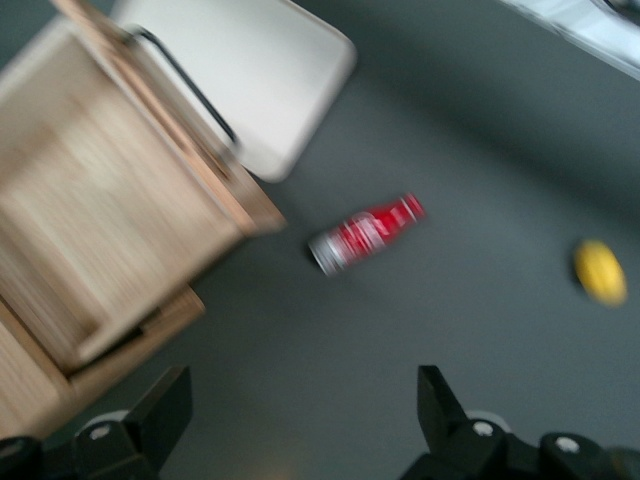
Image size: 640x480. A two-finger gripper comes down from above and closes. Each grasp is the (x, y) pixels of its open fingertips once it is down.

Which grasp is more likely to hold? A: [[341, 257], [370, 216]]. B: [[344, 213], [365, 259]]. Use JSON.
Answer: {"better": "B", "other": "too_narrow"}

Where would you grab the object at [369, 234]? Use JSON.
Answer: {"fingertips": [[356, 210], [377, 250]]}

